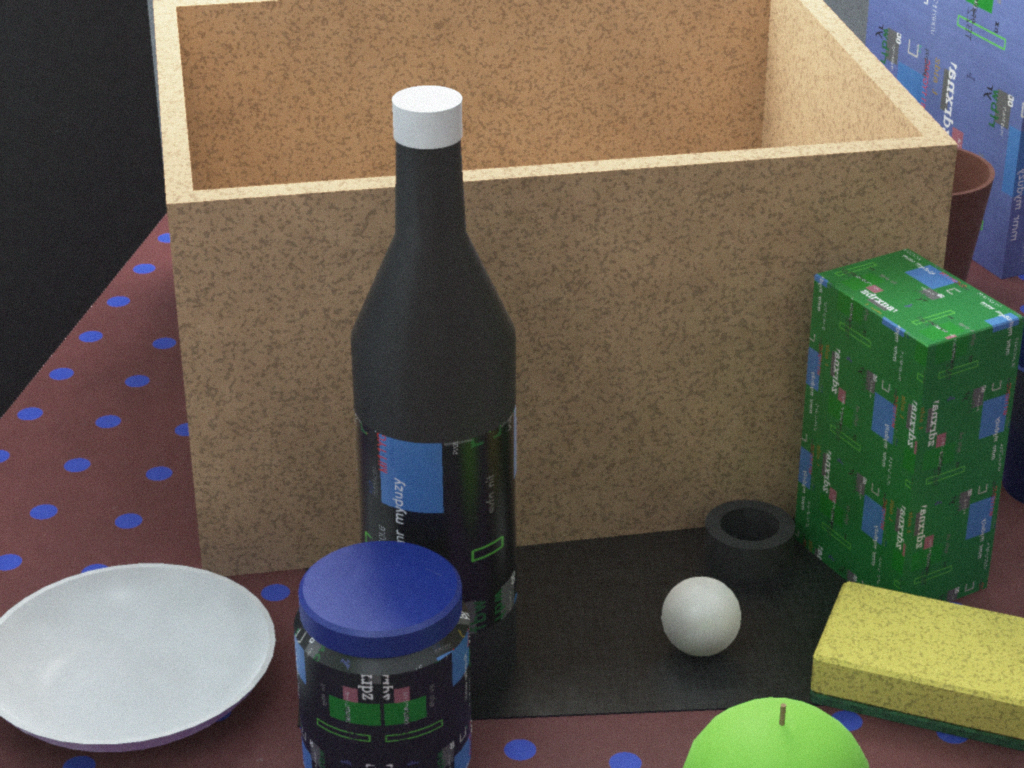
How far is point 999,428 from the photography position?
101.0 cm

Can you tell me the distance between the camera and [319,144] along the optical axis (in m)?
1.272

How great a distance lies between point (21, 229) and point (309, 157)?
479mm

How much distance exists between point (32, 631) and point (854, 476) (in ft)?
1.398

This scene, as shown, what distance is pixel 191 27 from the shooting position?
1220 millimetres

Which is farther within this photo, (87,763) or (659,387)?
(659,387)

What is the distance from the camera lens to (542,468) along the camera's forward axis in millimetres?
1078

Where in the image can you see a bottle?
(440,387)

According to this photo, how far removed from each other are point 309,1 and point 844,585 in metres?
0.491

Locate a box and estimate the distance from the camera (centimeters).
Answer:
(905, 426), 98.8 centimeters

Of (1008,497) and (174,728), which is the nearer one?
(174,728)

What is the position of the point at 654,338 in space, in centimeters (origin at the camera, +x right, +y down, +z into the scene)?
(7.5, -2.4, 105.0)

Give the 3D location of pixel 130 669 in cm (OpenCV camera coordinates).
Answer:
(-19.1, 14.3, 100.2)

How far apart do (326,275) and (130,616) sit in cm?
20.4

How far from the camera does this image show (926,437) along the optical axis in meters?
0.985

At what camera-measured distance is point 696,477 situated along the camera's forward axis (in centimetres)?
109.8

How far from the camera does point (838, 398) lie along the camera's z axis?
1.033 meters

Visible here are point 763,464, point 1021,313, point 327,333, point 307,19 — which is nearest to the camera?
point 327,333

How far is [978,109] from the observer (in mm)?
1362
